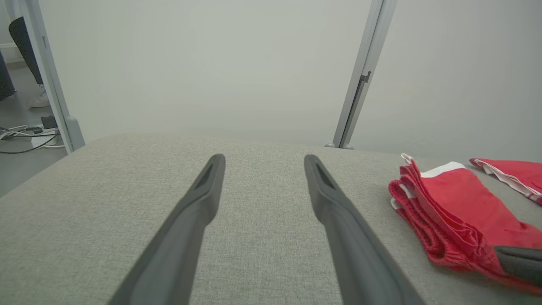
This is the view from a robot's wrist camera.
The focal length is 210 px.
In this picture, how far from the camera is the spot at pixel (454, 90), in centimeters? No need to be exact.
I'd estimate 66 centimeters.

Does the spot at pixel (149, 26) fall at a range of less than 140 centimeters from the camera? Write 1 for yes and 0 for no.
1

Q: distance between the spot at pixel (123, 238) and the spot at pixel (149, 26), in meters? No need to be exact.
The distance is about 0.63 meters.

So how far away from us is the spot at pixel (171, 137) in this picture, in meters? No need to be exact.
Estimated at 0.43 meters.

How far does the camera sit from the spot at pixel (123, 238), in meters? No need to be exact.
Roughly 0.21 meters.

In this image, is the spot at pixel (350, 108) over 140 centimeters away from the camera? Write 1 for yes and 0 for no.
0

